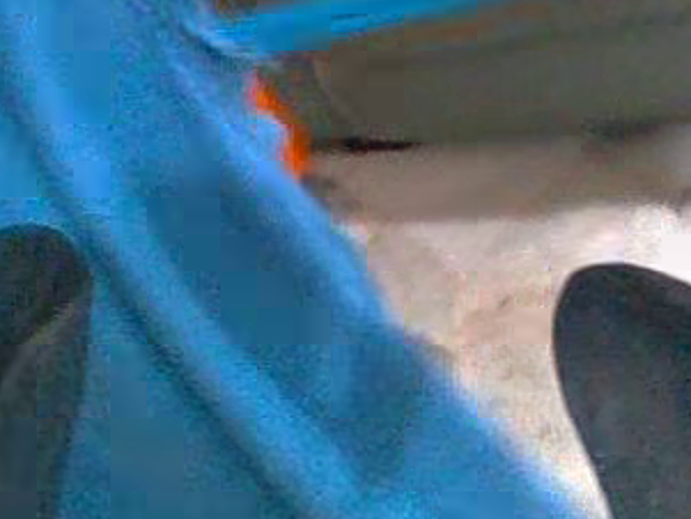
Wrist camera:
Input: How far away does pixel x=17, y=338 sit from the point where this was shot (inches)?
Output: 2.9 inches
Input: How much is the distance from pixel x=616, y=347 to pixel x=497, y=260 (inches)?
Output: 39.2 inches
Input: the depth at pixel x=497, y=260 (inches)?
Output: 42.5 inches
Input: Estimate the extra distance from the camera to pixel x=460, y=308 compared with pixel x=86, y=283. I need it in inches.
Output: 37.8 inches
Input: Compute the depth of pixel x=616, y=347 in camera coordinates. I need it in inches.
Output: 3.7 inches
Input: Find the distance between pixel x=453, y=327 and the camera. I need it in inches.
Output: 40.9 inches
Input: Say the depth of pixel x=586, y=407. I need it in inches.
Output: 4.0 inches
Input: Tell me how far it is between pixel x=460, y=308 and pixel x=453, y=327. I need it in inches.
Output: 1.0 inches
